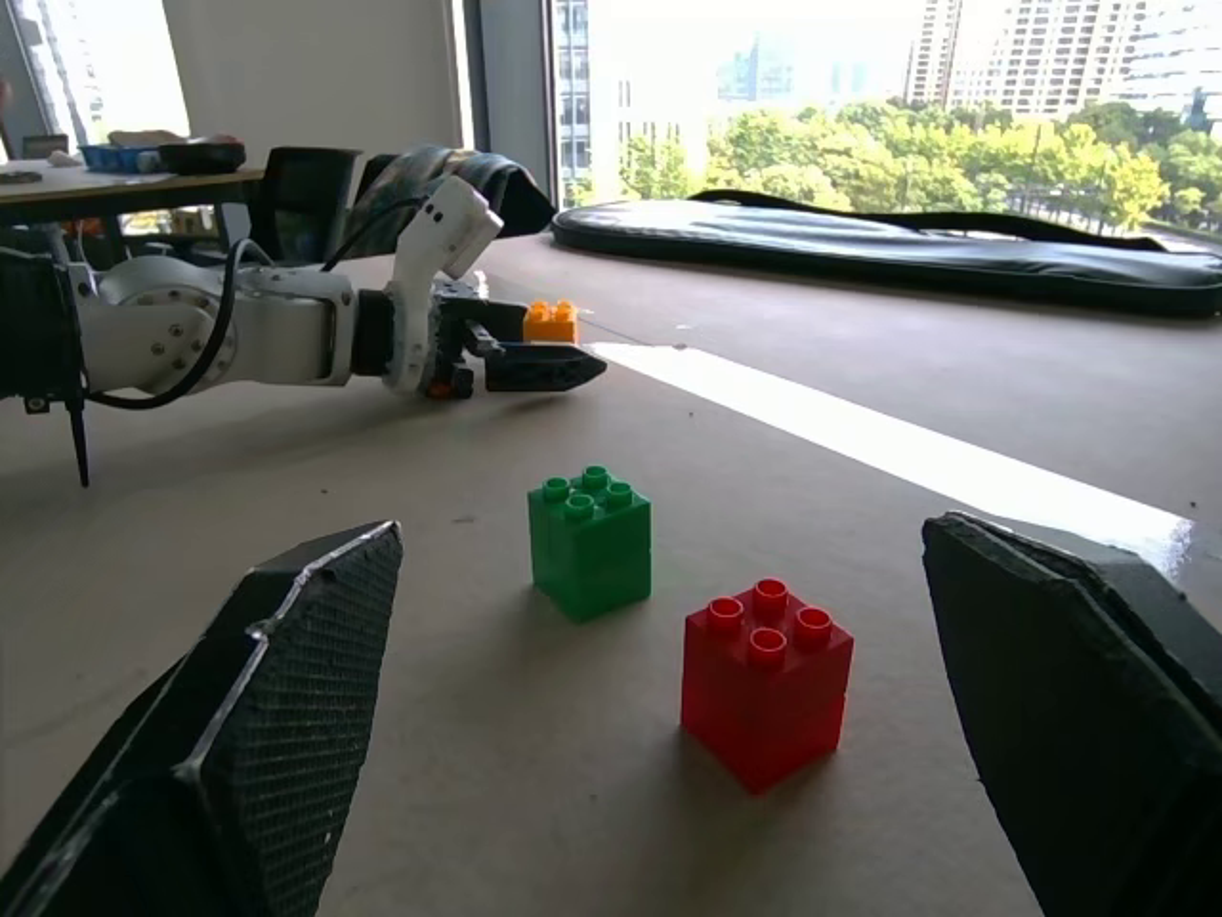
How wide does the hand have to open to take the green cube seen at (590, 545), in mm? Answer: 42 millimeters
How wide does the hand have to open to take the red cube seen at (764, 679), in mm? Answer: 51 millimeters
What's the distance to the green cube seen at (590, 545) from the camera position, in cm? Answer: 24.5 centimeters
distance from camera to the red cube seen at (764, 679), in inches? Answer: 7.0 inches
